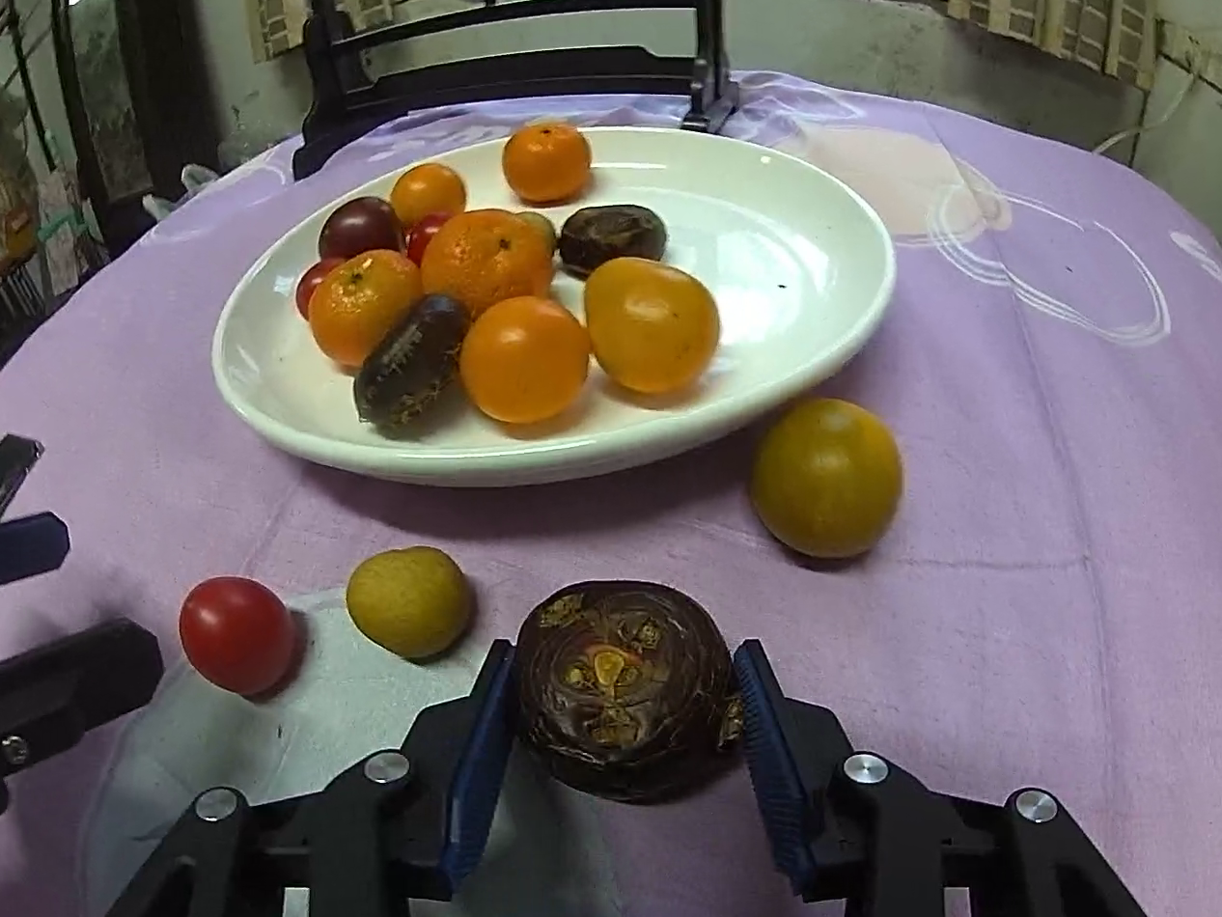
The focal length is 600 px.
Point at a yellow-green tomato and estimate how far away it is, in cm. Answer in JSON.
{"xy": [826, 476], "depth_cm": 12.7}
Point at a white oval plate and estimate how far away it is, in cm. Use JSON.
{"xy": [771, 233], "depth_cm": 23.4}
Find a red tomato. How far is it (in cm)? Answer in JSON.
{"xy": [238, 635], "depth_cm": 11.3}
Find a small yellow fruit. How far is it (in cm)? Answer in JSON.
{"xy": [408, 601], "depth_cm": 11.9}
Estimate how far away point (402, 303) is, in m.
0.175
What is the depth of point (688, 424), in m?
0.124
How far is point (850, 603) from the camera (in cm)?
13.6
